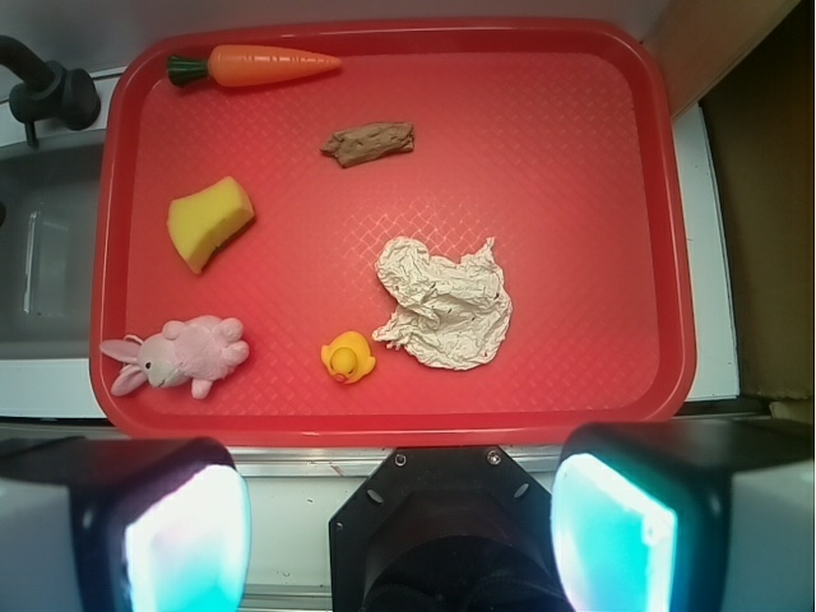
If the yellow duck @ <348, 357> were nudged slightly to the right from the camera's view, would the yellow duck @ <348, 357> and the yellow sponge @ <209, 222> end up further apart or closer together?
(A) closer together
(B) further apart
(B) further apart
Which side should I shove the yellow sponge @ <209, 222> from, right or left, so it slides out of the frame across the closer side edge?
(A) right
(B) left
(A) right
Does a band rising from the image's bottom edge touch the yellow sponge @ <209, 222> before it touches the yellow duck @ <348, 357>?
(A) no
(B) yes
(A) no
